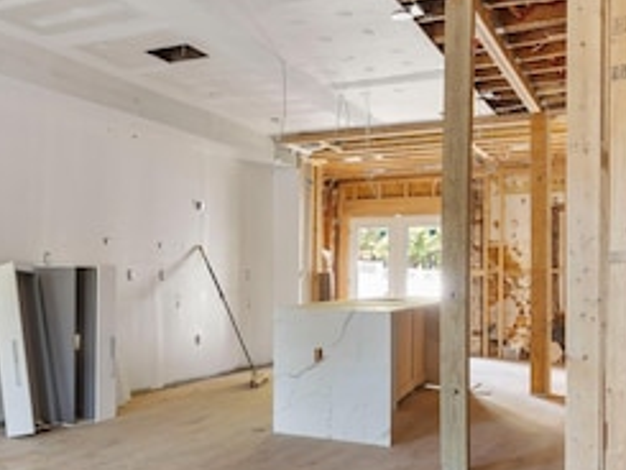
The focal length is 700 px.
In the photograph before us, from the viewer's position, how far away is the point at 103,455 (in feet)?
14.3

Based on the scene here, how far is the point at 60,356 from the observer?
17.3ft

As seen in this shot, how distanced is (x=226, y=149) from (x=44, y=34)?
10.6 ft

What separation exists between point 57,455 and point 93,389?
107cm

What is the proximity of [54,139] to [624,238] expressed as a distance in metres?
4.92

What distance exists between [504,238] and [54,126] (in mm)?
7327

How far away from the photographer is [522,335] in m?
11.0

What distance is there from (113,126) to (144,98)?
0.39 meters

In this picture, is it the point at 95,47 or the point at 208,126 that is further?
the point at 208,126

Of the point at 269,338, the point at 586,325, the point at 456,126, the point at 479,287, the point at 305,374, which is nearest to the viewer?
the point at 586,325

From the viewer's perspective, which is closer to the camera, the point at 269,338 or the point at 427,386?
the point at 427,386

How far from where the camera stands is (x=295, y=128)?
8727 millimetres

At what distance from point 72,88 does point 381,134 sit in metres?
3.59

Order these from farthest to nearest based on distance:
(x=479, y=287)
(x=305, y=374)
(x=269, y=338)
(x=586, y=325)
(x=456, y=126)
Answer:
1. (x=479, y=287)
2. (x=269, y=338)
3. (x=305, y=374)
4. (x=456, y=126)
5. (x=586, y=325)

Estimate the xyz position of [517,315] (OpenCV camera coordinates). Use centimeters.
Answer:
(290, 122, 1104)

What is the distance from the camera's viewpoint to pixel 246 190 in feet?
29.3

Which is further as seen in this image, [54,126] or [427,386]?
[427,386]

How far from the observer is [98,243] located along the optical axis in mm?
6283

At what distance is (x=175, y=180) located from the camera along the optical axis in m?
7.50

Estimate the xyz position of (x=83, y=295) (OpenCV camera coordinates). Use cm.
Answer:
(-190, 49, 546)

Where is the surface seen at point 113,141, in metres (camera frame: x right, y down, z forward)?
(-1.96, -0.90, 6.57)

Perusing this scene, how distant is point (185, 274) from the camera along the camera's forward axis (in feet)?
25.1

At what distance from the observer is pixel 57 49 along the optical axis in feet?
17.3
